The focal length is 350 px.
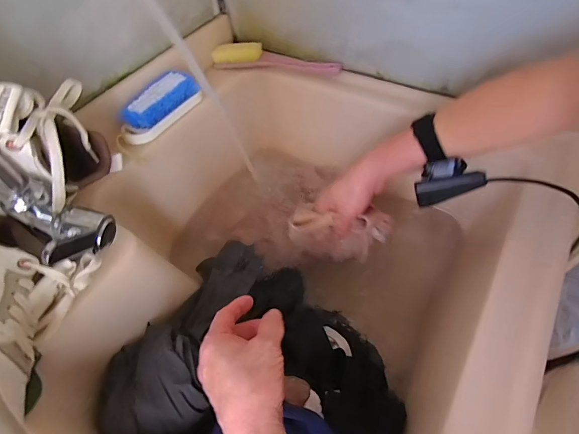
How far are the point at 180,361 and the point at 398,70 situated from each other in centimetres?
51.0

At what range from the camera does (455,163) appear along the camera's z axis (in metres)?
0.36

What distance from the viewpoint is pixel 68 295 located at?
34.6 centimetres

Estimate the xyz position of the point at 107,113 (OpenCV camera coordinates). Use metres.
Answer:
(-0.264, -0.150, 0.502)

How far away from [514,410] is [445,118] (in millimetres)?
350

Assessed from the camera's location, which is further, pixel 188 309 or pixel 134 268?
pixel 188 309

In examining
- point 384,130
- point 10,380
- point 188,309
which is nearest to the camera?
point 10,380

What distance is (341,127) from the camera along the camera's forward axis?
0.62 metres

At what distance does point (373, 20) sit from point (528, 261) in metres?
0.40

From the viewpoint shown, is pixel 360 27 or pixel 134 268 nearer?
pixel 134 268

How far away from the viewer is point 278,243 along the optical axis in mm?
582

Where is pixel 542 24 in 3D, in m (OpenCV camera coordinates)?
(0.300, -0.229, 0.411)

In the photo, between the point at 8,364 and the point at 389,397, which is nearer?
the point at 8,364

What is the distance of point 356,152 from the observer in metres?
0.64

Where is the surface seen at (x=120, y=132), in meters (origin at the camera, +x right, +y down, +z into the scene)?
(-0.252, -0.125, 0.516)

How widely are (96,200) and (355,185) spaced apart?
0.37 m

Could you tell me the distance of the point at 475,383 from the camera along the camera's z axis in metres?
0.43

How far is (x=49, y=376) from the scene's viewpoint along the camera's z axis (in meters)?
0.36

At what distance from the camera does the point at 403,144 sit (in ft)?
1.28

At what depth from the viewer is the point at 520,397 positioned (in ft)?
1.36

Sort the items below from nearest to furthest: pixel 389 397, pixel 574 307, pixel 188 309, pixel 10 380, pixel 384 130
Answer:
pixel 10 380
pixel 389 397
pixel 188 309
pixel 384 130
pixel 574 307

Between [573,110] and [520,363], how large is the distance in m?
0.31

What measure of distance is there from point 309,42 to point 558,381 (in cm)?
56.8
